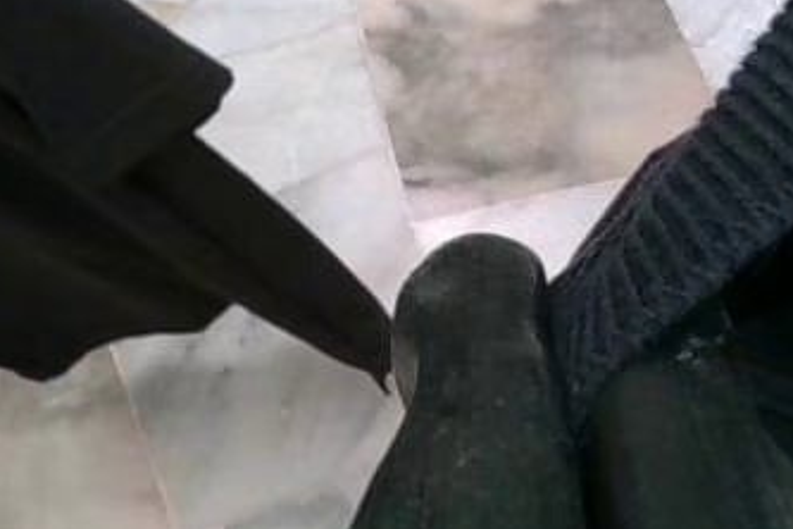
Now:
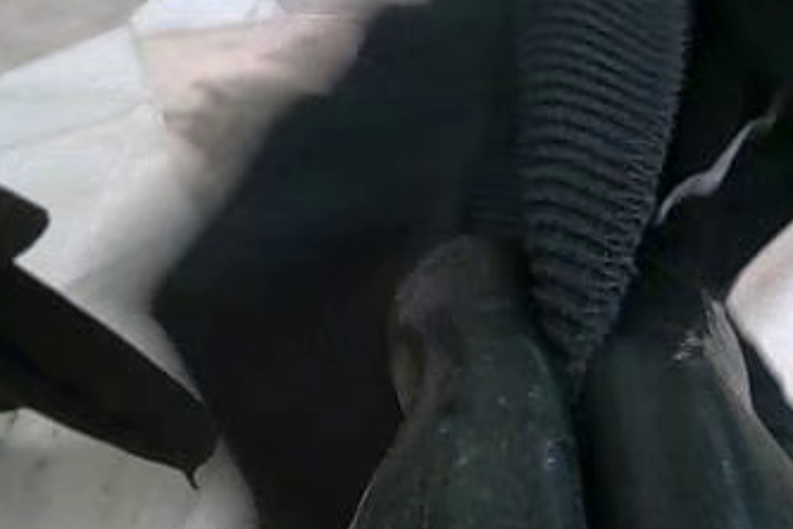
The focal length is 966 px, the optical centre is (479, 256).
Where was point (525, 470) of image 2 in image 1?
on the gripper
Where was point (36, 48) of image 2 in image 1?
out of view
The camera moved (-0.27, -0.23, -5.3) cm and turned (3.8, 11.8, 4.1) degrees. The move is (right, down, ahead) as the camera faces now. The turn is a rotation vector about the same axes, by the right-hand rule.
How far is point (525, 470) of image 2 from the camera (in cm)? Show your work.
In image 1: it moves with the camera, so can't triangulate
Depth by eye ≈ 6.1 cm
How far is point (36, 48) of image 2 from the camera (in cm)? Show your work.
In image 1: out of view, so can't triangulate
Depth by eye ≈ 114.4 cm
